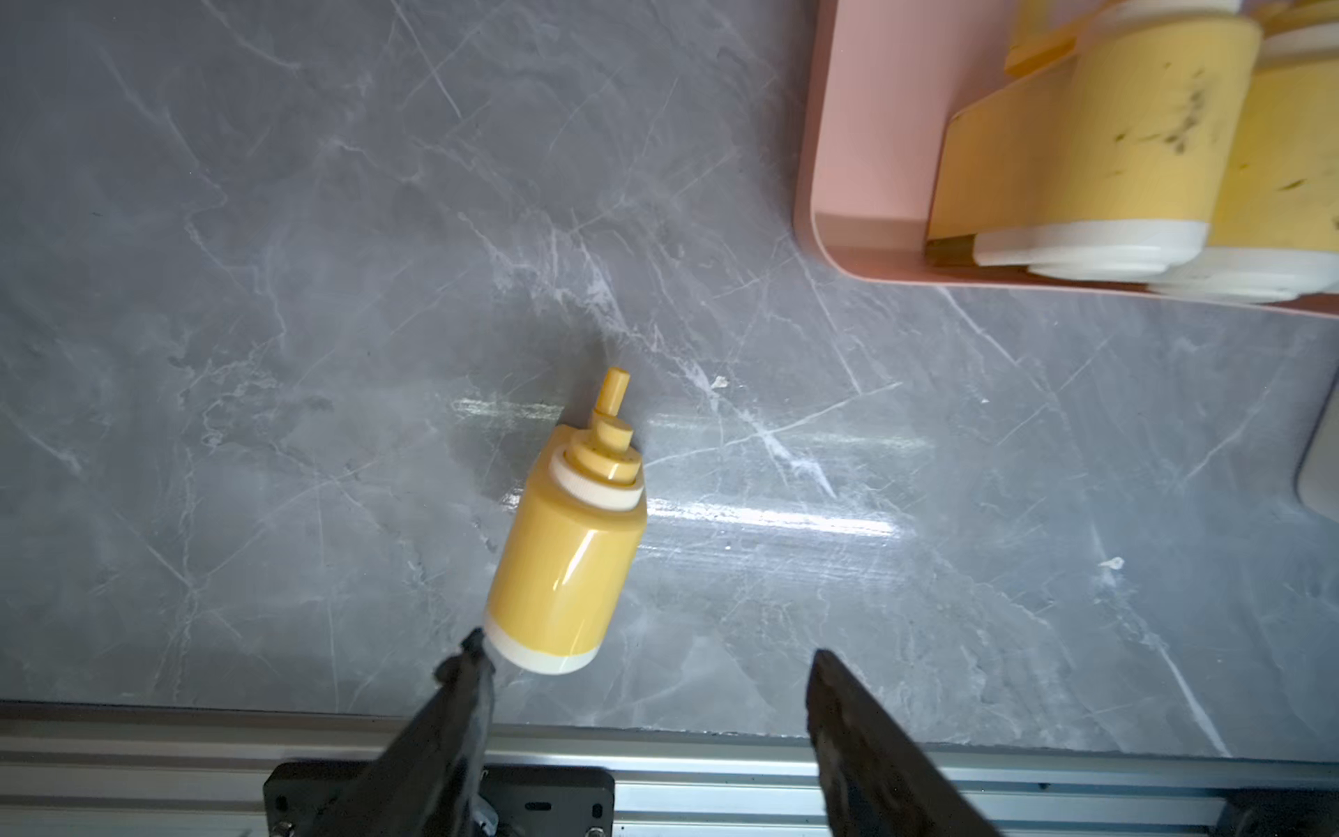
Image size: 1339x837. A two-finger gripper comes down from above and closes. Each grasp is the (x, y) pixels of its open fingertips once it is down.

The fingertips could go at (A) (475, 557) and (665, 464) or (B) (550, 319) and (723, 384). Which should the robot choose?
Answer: A

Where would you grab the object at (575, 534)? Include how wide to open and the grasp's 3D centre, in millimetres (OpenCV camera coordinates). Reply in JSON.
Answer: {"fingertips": [[495, 488], [659, 547]], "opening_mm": 67, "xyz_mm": [-30, 39, 182]}

